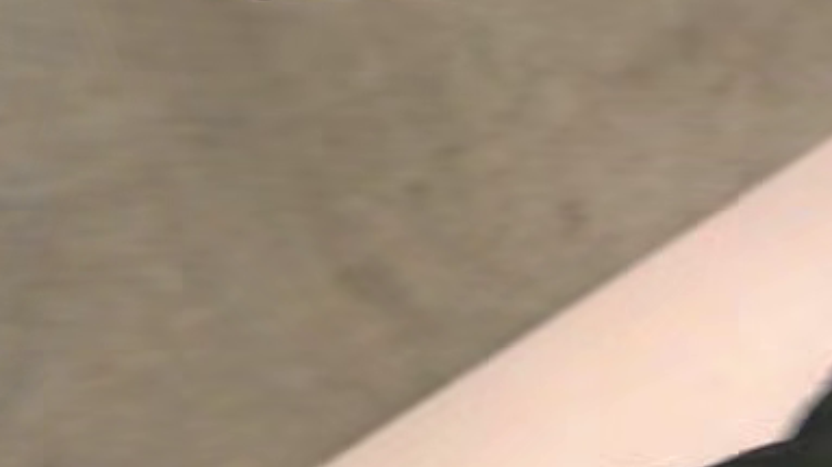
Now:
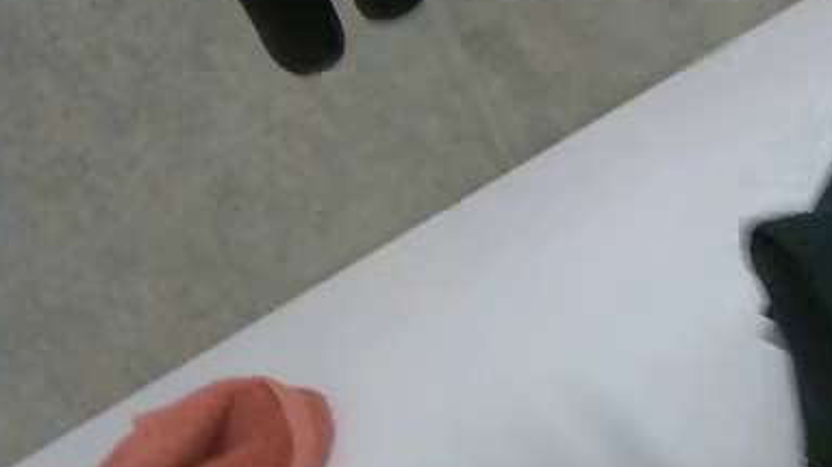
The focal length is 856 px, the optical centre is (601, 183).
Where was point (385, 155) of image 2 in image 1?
[245, 412]
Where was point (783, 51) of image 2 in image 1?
[681, 282]
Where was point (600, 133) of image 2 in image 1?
[490, 377]
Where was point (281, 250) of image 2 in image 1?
out of view
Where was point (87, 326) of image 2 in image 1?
out of view
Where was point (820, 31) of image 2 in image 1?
[718, 260]
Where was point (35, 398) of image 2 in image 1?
out of view
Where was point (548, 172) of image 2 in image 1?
[431, 425]
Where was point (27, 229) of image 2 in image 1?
out of view
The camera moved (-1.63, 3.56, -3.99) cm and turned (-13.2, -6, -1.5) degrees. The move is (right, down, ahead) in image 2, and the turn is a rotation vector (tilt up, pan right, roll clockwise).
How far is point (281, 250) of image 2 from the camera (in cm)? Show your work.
In image 1: out of view, so can't triangulate
Depth ≈ 67.6 cm
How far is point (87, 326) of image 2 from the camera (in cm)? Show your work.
In image 1: out of view, so can't triangulate
Depth ≈ 62.9 cm
